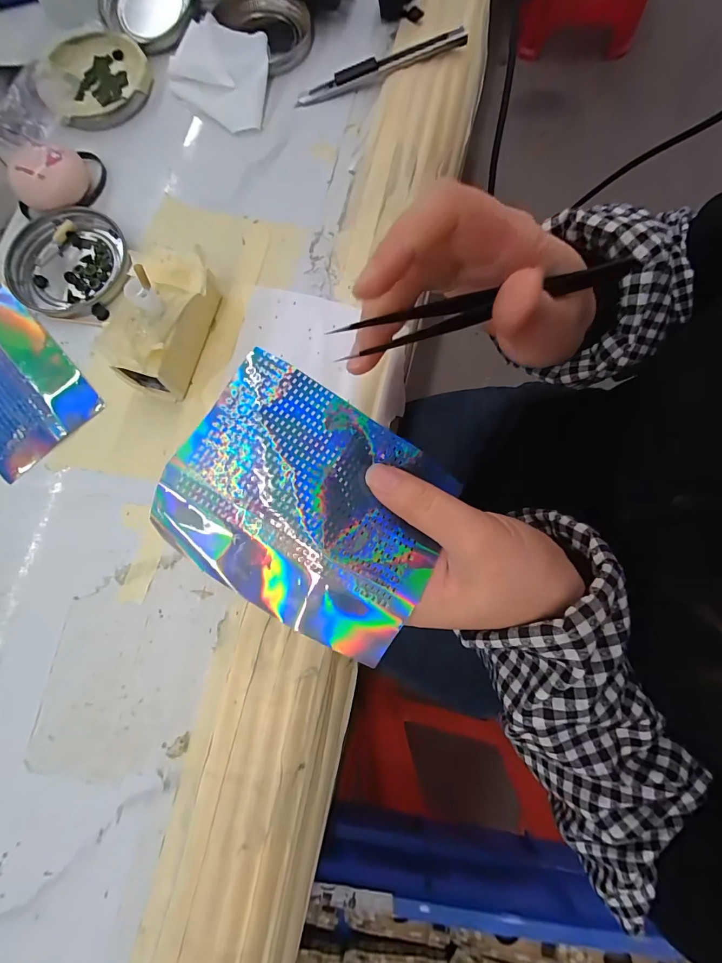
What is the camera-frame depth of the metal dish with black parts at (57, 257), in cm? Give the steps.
Opposite edges: (3, 262), (130, 262)
Actual size parallel to the image plane ≈ 8.7 cm
Size in the image = 130 - 3 = 127 px
Focal length ≈ 380 px
Depth = focal length × actual size / size in the image = 380 × 8.7 / 127 = 26.0 cm
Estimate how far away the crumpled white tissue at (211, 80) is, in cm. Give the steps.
Opposite edges: (211, 13), (211, 119)
Actual size parallel to the image plane ≈ 8.0 cm
Size in the image = 119 - 13 = 106 px
Depth = focal length × actual size / size in the image = 380 × 8.0 / 106 = 28.7 cm
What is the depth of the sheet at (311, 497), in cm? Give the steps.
Opposite edges: (192, 432), (426, 586)
Actual size parallel to the image plane ≈ 12.8 cm
Size in the image = √((426 - 192)² + (586 - 432)²) = 280 px
Depth = focal length × actual size / size in the image = 380 × 12.8 / 280 = 17.4 cm
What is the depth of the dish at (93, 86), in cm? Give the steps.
Opposite edges: (35, 80), (153, 80)
Actual size parallel to the image plane ≈ 8.9 cm
Size in the image = 153 - 35 = 118 px
Depth = focal length × actual size / size in the image = 380 × 8.9 / 118 = 28.7 cm
